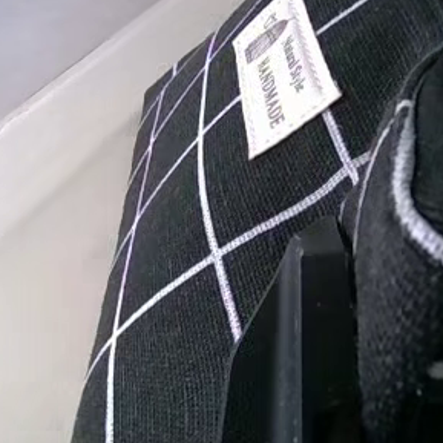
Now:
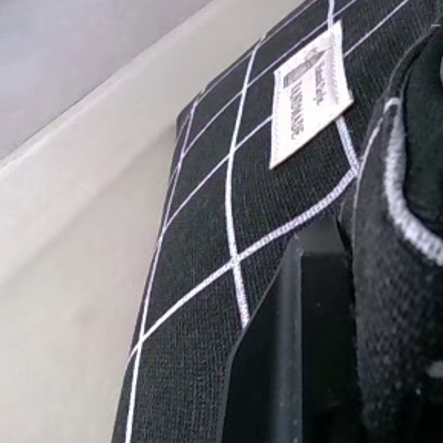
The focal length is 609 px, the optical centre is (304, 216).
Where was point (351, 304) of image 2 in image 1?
on the gripper
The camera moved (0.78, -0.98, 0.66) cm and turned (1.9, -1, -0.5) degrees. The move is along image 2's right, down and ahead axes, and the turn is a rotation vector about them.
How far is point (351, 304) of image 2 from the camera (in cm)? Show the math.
Same point in image 1: it moves with the camera, so can't triangulate
Depth by eye ≈ 6.8 cm
